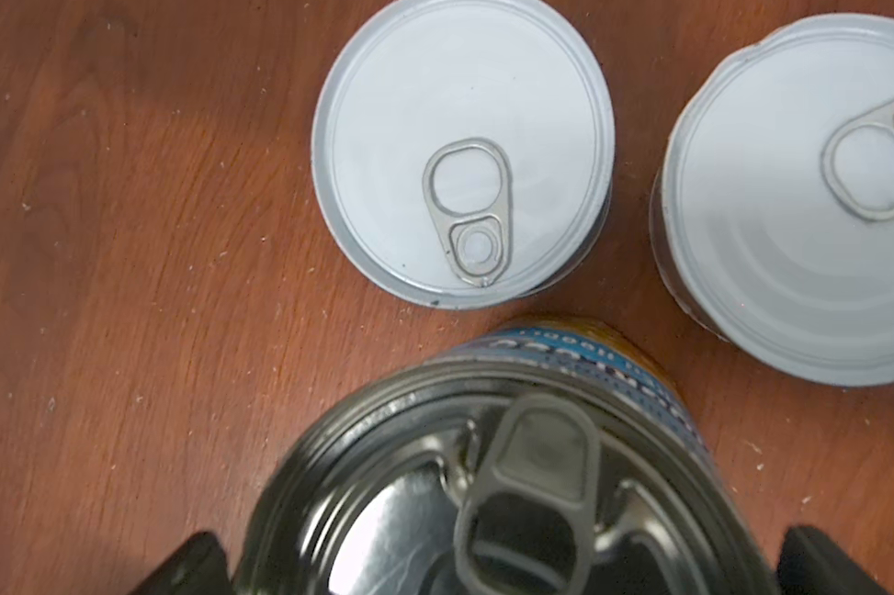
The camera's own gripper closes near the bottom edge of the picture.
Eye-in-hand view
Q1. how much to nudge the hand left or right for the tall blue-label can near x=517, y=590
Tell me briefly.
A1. That's 0.3 cm to the right.

